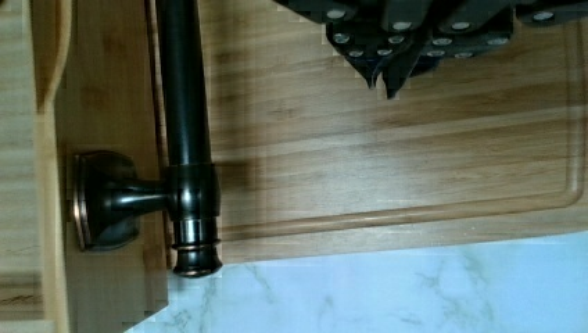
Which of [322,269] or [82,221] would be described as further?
[322,269]

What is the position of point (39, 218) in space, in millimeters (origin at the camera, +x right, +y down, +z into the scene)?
(-122, 26, 201)

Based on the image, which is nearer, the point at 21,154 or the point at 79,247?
the point at 79,247

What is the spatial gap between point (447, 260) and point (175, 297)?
193 mm

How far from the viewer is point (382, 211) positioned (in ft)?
0.89

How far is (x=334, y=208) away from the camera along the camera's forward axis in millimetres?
277

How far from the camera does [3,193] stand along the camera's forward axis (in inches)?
12.24

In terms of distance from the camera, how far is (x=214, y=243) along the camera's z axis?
0.22 meters

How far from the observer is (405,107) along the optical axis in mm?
268

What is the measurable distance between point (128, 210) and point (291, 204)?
0.10 m

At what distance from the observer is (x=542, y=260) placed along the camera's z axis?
266 millimetres

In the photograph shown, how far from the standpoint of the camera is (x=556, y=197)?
0.25 m

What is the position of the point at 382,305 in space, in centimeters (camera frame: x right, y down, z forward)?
(5.4, 9.5, 28.4)

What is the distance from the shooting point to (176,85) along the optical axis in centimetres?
22.1

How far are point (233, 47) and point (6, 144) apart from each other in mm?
182

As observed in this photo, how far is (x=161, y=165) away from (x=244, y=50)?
97 millimetres

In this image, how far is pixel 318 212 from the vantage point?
0.28 meters

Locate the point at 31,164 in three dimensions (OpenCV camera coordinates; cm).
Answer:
(-19.3, 0.2, 30.7)

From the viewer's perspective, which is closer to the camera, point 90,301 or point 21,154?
point 90,301

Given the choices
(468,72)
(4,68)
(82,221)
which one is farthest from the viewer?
(4,68)

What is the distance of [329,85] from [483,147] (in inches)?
4.03

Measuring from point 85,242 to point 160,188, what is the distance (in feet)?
0.14

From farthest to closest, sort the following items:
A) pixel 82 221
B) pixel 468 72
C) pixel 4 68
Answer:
pixel 4 68
pixel 468 72
pixel 82 221
